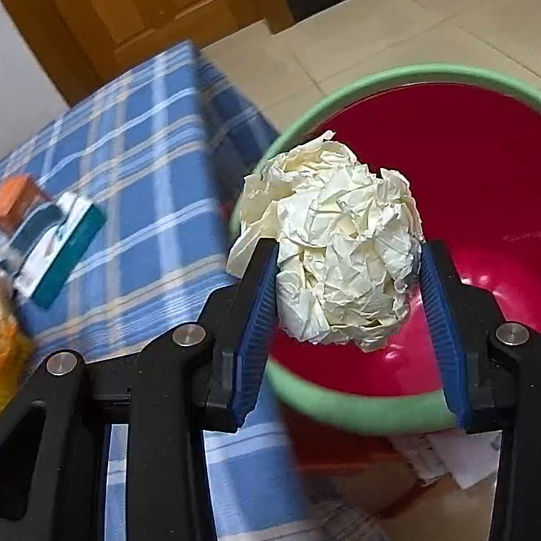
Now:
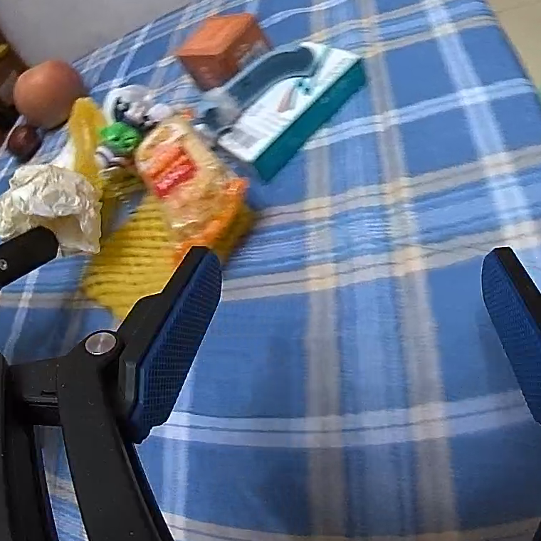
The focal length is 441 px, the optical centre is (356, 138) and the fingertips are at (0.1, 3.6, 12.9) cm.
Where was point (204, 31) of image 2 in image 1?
[0, 193]
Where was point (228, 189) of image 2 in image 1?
[8, 330]
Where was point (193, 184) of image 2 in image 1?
out of view
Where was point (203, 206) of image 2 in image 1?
out of view
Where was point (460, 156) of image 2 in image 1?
[152, 276]
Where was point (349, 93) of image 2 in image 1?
[93, 232]
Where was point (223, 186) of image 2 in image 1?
[5, 327]
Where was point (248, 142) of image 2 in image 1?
[28, 283]
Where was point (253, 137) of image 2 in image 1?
[31, 278]
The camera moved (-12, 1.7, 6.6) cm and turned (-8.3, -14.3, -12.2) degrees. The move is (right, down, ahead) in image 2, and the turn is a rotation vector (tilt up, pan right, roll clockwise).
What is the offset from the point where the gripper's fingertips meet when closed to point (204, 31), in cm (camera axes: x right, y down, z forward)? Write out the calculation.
Same point in image 1: (0, 193)
Lens distortion: too large to triangulate
Estimated depth ≈ 28.4 cm
Right of the camera ≈ -10.4 cm
Down from the camera ≈ -7.3 cm
Offset = (right, down, depth) − fingertips = (-10.4, -7.3, 28.4) − (0.1, 3.6, 12.9) = (-10.5, -10.9, 15.5) cm
Would closing now pinch that exact spot? no
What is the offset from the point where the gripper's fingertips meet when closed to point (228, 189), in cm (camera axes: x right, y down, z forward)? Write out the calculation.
Same point in image 1: (8, 330)
Lens distortion: too large to triangulate
Estimated depth ≈ 19.8 cm
Right of the camera ≈ -6.0 cm
Down from the camera ≈ 2.4 cm
Offset = (right, down, depth) − fingertips = (-6.0, 2.4, 19.8) − (0.1, 3.6, 12.9) = (-6.1, -1.2, 6.9) cm
Would closing now pinch that exact spot? no
